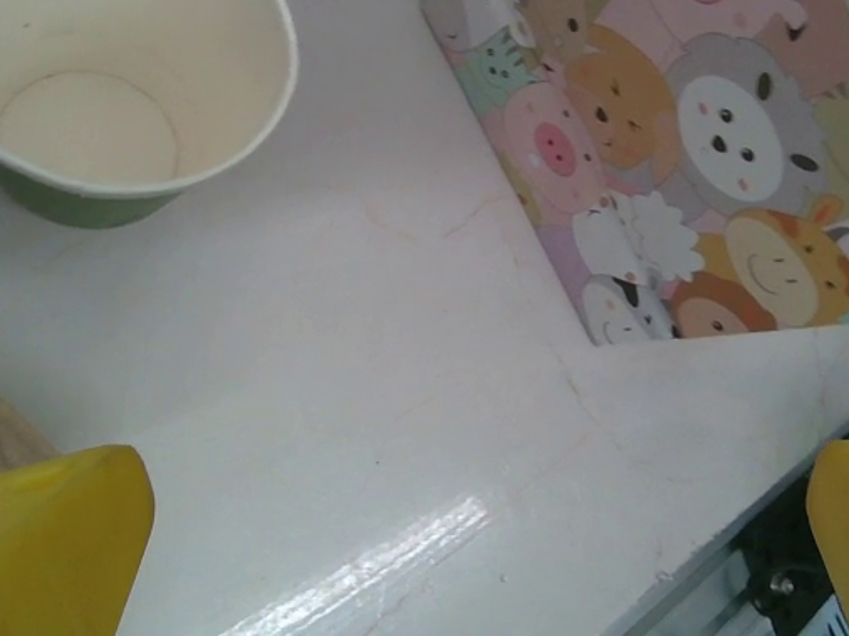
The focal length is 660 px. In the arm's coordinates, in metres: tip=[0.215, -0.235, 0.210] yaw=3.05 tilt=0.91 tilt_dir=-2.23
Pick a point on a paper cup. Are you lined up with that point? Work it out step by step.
Paper cup: at (114, 49)
Spot straight below the gripper: (191, 445)
Error right in the image ~ -0.046 m
Error up in the image ~ 0.139 m
Image right, in the arm's axes = (cos(yaw), sin(yaw)) = (cos(3.05), sin(3.05)) = (-0.996, 0.091)
Image up, in the arm's axes = (-sin(yaw), cos(yaw)) = (-0.091, -0.996)
Move = error right * image right + error up * image up = -0.046 * (-0.996, 0.091) + 0.139 * (-0.091, -0.996) = (0.033, -0.143) m
Target = tip + move = (0.215, -0.235) + (0.033, -0.143) = (0.248, -0.378) m
Length of the move = sqrt(0.033**2 + (-0.143)**2) = 0.147 m
Lined up (within 0.02 m)? 0.147 >= 0.02, so no
